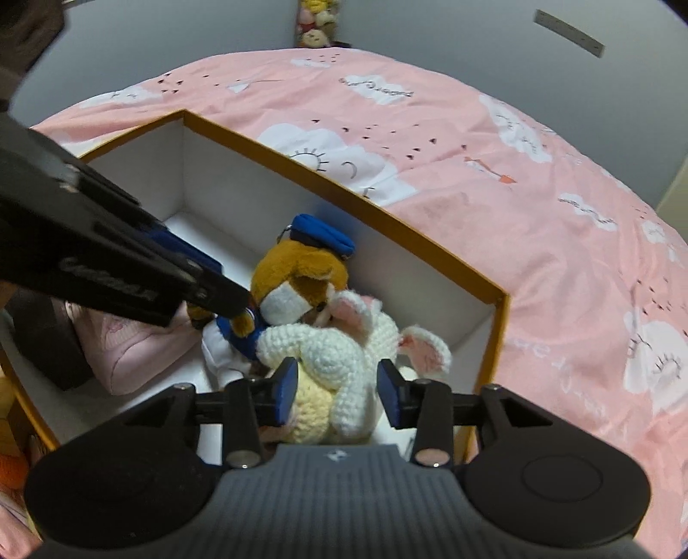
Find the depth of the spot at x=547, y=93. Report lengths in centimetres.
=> 126.8
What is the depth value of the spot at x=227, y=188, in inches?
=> 9.9
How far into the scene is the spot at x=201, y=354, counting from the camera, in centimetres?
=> 22.0
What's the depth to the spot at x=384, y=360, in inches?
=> 5.2
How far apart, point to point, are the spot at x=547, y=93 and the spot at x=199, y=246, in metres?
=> 1.952
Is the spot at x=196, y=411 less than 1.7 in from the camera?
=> no
